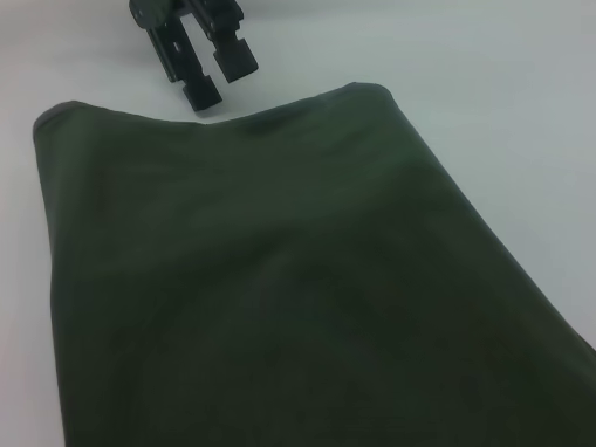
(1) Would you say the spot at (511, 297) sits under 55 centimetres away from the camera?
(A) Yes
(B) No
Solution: (A)
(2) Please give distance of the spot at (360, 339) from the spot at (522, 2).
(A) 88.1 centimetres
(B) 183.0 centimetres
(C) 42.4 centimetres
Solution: (C)
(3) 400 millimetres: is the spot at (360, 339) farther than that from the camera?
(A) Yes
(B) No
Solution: (B)
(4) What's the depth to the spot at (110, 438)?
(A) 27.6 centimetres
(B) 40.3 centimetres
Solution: (A)
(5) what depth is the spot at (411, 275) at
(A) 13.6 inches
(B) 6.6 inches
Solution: (A)
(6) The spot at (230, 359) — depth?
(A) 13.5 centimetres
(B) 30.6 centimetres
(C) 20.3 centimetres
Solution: (B)
